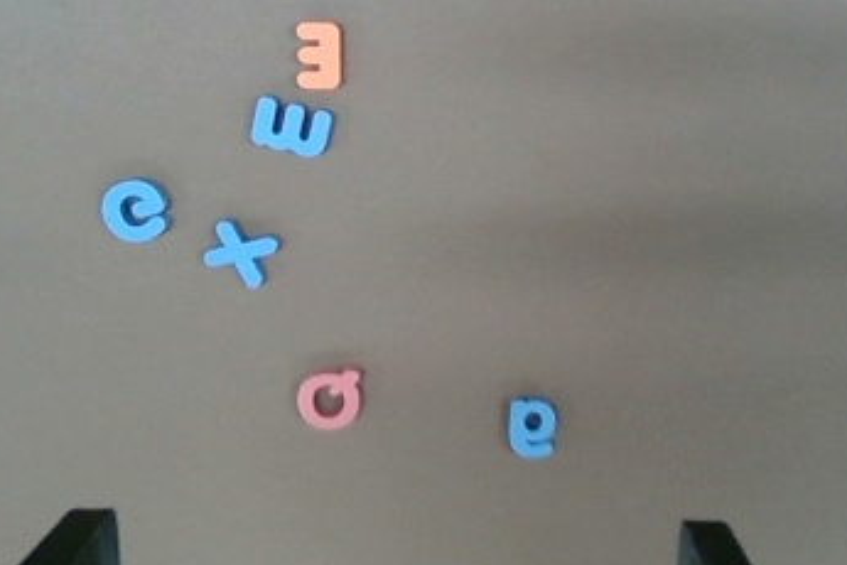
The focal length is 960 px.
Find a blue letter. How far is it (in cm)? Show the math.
Pixel: (290, 138)
Edge pixels: (252, 117), (328, 138)
Size in the image = √((328 − 252)² + (138 − 117)²) = 79 px
Actual size ≈ 3.9 cm
Distance = focal length × actual size ÷ size in the image = 960 × 3.9 ÷ 79 = 47.4 cm
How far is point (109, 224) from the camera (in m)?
0.48
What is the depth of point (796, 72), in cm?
47.7
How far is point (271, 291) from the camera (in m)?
0.50
